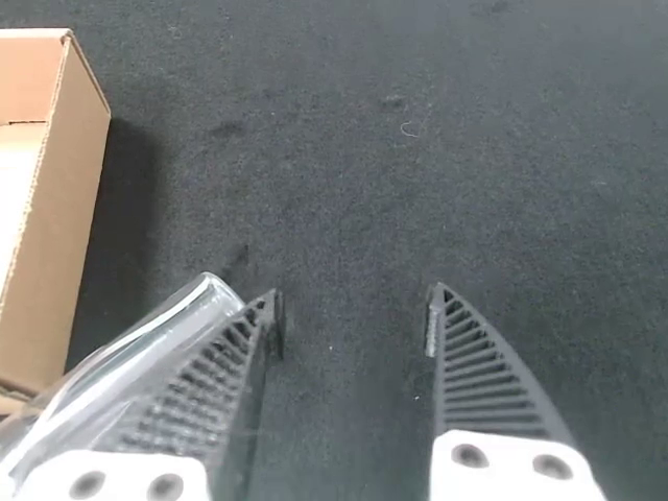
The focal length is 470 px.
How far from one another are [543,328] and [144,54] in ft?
0.826

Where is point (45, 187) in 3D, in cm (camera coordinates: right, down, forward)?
(-10.3, -2.1, 17.4)

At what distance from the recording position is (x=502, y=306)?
0.661 ft

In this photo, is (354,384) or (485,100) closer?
(354,384)

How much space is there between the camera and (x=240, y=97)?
25.7cm

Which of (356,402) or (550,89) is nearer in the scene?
(356,402)

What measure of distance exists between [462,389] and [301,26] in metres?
0.251

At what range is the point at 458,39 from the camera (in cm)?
27.9

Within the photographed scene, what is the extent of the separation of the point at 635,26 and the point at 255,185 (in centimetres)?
24.9

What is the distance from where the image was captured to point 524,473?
2.93 inches

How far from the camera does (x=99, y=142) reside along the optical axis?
0.231 metres

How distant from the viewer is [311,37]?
0.918ft

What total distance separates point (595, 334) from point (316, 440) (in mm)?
121

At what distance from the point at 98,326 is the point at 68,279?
0.074 ft

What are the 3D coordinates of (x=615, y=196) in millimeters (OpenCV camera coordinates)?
(138, -23, 228)

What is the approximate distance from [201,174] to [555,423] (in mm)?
191

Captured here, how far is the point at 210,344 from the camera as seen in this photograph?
0.360 ft

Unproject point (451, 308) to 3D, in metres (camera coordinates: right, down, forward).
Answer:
(0.033, 0.017, 0.127)

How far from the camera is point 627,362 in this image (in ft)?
0.624

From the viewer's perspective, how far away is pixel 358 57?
27.2 centimetres

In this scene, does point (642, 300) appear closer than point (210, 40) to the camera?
Yes
